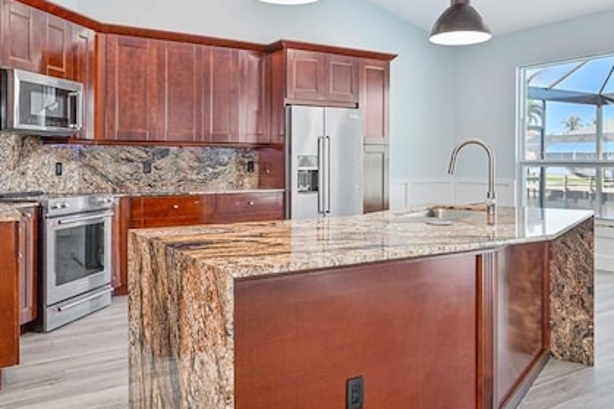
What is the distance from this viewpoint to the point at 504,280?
2.53 meters

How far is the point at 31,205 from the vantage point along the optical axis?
145 inches

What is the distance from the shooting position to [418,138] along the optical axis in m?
7.03

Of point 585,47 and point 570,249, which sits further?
point 585,47

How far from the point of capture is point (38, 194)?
14.4ft

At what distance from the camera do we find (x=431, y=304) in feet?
6.64

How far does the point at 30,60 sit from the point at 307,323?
341 centimetres

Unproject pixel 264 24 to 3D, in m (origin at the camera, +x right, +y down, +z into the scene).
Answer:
(-0.48, -2.04, 5.81)

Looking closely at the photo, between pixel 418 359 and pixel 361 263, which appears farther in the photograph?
pixel 418 359

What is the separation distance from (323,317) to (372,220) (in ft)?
3.13

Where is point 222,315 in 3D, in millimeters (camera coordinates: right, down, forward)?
(-230, 300, 1459)

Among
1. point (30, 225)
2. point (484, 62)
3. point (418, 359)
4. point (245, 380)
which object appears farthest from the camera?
point (484, 62)

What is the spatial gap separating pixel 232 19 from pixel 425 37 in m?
2.82

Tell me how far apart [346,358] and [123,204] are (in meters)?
3.28

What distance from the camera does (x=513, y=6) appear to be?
19.1 feet

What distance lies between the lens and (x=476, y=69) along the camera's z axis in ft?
22.9

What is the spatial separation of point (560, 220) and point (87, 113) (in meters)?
3.82

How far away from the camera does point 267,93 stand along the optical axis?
5521 mm

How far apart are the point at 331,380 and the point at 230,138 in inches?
153

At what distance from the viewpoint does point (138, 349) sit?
2045 mm

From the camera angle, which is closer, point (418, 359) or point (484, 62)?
point (418, 359)

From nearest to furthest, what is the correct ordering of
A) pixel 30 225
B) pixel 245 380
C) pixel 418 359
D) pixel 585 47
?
1. pixel 245 380
2. pixel 418 359
3. pixel 30 225
4. pixel 585 47

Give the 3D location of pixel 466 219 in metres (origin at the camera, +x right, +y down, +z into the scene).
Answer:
(0.86, 0.08, 2.82)
